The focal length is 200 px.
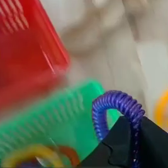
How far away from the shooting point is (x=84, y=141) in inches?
9.09

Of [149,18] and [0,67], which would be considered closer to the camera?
[0,67]

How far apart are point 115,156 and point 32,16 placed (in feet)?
0.774

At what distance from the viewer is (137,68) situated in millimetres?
268

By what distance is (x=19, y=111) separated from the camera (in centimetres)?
24.4

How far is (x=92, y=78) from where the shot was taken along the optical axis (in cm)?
26.1

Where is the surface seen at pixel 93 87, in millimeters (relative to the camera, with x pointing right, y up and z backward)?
(10, -4, -198)

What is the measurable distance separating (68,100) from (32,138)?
0.213 ft

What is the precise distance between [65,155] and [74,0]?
215mm

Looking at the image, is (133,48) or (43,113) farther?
(133,48)

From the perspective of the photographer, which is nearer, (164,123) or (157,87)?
(164,123)

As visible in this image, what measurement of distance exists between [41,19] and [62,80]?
2.87 inches

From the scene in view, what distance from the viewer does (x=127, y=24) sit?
29.3 cm

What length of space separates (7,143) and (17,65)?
0.099m

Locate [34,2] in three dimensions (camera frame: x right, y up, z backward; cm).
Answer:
(-5.2, 8.8, -23.5)

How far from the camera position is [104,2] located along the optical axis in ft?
1.001

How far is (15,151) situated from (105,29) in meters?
0.191

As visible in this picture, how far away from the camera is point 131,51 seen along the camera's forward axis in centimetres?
27.7

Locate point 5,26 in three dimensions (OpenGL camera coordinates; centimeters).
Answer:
(-9.4, 6.9, -26.6)

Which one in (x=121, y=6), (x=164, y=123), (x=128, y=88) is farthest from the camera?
(x=121, y=6)

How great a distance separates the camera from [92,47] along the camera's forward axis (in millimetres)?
277

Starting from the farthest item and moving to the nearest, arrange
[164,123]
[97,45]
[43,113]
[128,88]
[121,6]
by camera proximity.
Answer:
[121,6]
[97,45]
[128,88]
[164,123]
[43,113]

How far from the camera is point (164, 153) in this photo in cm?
6.3
